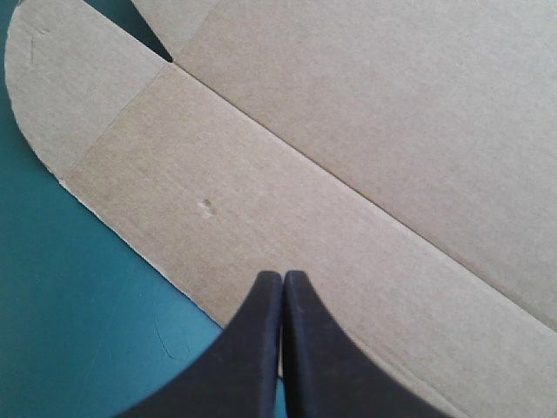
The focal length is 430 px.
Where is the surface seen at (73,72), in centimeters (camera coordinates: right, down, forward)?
(-12.6, -7.2, 26.8)

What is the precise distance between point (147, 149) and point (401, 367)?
0.610 feet

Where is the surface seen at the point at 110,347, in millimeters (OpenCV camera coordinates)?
(-86, 81, 222)

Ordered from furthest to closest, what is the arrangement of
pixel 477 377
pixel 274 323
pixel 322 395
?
pixel 477 377
pixel 274 323
pixel 322 395

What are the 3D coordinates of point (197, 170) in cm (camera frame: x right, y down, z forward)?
(-4.8, -1.1, 25.5)

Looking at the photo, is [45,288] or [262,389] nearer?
[262,389]

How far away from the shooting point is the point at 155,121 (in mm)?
265

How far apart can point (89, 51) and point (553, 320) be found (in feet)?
1.020

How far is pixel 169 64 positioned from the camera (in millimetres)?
281

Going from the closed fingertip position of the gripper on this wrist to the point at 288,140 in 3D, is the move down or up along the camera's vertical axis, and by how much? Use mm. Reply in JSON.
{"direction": "up", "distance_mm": 62}

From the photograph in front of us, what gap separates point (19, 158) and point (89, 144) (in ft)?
0.138

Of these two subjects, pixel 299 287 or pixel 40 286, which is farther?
pixel 40 286

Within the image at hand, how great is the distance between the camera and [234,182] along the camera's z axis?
0.831ft

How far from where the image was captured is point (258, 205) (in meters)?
0.249

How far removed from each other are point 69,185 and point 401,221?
0.640ft

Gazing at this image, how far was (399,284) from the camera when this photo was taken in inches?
9.27

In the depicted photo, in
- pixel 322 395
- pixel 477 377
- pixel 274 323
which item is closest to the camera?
pixel 322 395

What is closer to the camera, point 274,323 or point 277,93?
point 274,323

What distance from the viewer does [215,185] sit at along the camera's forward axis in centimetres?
25.2

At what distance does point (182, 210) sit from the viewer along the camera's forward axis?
0.247m

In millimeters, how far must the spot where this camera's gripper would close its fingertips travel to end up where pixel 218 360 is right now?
48

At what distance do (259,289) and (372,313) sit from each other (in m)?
0.143

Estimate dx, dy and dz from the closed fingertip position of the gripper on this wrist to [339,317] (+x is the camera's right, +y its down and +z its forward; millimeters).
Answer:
(32, 36, 106)

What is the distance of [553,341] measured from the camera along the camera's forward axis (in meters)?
0.229

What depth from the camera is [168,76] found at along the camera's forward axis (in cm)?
27.5

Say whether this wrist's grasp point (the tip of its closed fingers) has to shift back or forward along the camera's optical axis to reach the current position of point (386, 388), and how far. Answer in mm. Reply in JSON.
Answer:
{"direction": "back", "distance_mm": 55}

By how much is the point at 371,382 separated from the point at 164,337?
0.179 meters
